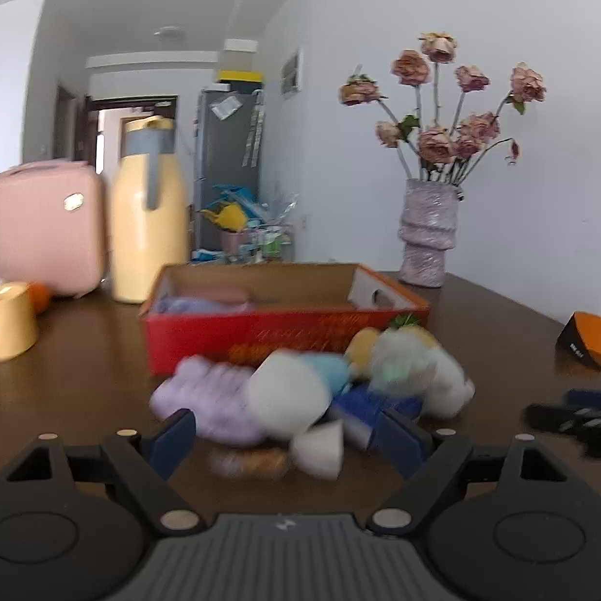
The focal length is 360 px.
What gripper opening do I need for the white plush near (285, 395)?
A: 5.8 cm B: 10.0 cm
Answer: A
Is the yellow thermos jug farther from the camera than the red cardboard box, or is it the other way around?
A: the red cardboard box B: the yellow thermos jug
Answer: B
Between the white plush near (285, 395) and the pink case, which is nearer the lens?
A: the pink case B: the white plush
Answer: B
